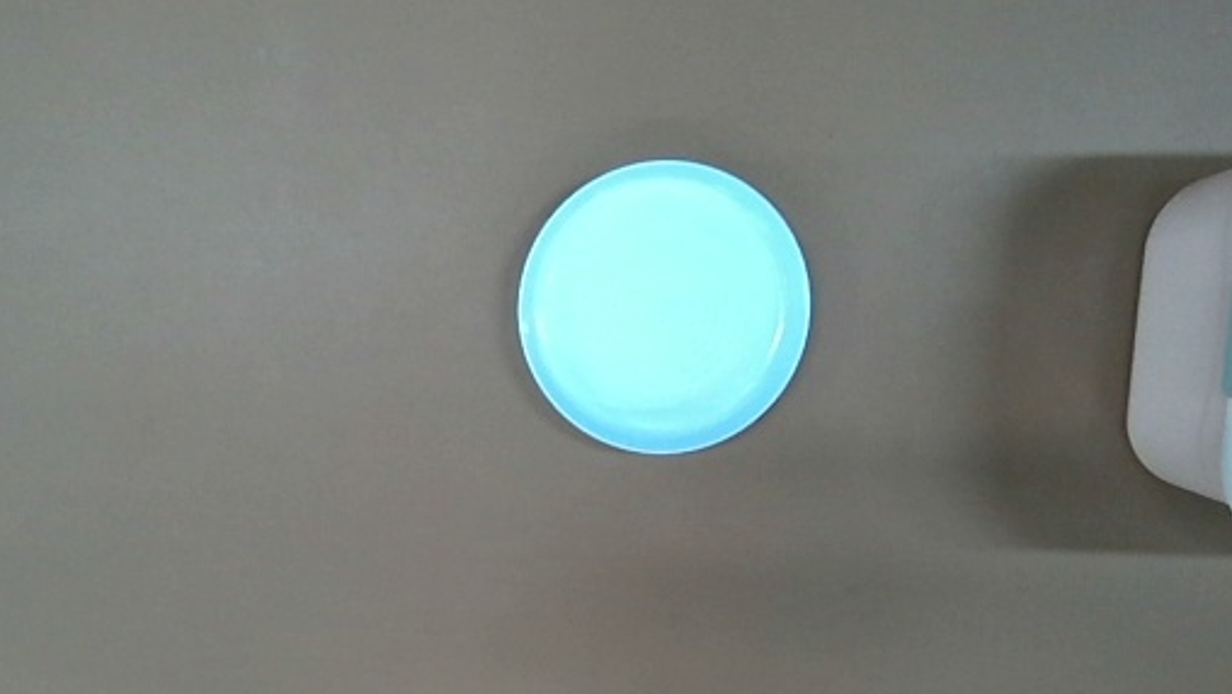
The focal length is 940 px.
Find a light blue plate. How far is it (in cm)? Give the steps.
Pixel: (663, 285)
Edges: (664, 161), (664, 452)
Apparent size = 452 - 161 = 291 px
Physical size: about 18.6 cm
Depth = focal length * physical size / apparent size = 940 * 18.6 / 291 = 60.1 cm
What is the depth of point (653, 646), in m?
0.653
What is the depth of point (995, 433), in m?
0.622
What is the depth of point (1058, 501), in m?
0.627
